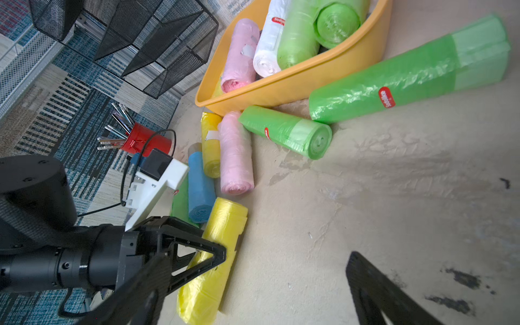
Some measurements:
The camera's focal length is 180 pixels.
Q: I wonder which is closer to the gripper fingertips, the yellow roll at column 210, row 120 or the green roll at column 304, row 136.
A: green roll
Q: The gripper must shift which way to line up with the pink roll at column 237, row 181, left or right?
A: left
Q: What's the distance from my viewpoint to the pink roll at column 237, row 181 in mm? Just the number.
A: 262
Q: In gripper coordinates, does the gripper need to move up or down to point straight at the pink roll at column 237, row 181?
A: down
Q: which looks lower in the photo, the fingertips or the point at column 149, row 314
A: the point at column 149, row 314
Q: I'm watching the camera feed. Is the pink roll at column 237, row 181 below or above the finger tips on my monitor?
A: above
